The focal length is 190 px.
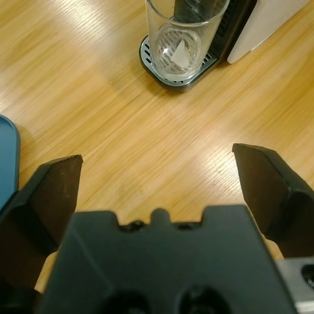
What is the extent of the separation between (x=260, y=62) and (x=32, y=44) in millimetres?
321

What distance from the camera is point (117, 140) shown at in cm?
25.5

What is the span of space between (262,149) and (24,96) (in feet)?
0.961

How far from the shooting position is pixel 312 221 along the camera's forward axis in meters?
0.068

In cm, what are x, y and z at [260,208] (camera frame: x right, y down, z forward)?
(4.9, 2.4, 9.0)

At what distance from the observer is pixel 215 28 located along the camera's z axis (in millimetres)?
183

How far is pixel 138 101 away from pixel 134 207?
0.141 m

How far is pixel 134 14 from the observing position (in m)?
0.292

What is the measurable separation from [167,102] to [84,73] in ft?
0.396

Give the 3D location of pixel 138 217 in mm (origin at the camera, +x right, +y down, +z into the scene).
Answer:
(-23, 75, 236)

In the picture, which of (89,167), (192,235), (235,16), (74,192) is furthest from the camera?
(89,167)

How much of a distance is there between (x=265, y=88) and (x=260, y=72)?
0.025 metres

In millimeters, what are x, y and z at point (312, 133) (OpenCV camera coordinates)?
(211, -32, 265)

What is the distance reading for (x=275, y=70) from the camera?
0.282 m

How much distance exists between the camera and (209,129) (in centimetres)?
26.2

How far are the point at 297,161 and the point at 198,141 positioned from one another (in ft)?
0.437

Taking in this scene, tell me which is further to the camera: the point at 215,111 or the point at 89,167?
the point at 215,111

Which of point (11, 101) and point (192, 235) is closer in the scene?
point (192, 235)

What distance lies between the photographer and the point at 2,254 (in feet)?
0.202

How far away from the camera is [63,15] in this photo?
28.8 cm

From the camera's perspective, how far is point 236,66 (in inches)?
11.06

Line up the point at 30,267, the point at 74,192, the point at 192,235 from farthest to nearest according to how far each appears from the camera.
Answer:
the point at 74,192 → the point at 30,267 → the point at 192,235

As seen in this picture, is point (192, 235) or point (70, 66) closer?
point (192, 235)
